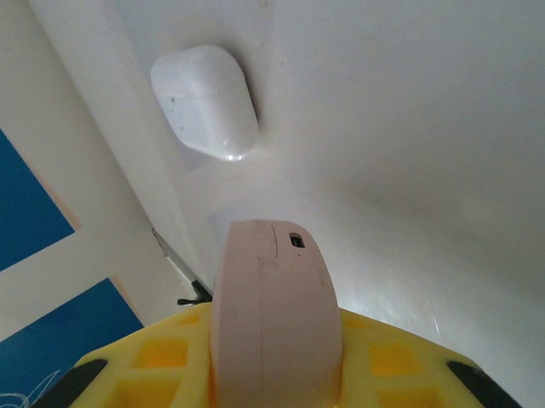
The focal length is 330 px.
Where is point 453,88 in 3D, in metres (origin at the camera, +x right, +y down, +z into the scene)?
(0.037, -0.023, 0.066)

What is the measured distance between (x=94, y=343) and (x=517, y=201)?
850 millimetres

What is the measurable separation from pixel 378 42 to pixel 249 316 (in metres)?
0.065

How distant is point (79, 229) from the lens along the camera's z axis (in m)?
0.640

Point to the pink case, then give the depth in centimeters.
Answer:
(271, 314), 6.6 centimeters

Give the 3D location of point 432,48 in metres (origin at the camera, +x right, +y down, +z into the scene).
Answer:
(0.032, -0.031, 0.065)

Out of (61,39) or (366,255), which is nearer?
(366,255)

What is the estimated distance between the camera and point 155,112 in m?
0.243

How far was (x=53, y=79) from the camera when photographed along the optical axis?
1.802 ft

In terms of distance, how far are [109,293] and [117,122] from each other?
462 millimetres

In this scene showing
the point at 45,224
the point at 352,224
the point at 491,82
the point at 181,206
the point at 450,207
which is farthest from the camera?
the point at 45,224

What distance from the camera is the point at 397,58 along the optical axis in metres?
0.072

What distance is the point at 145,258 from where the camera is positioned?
2.426 ft

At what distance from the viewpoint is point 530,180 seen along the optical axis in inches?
2.49

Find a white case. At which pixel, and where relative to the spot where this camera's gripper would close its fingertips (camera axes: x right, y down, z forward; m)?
[204, 102], offset (-0.025, -0.070, 0.024)

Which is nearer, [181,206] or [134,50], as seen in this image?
[134,50]

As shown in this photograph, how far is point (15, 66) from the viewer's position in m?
0.517

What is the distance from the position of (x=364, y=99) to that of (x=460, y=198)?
0.109 feet

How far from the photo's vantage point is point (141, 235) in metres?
0.720
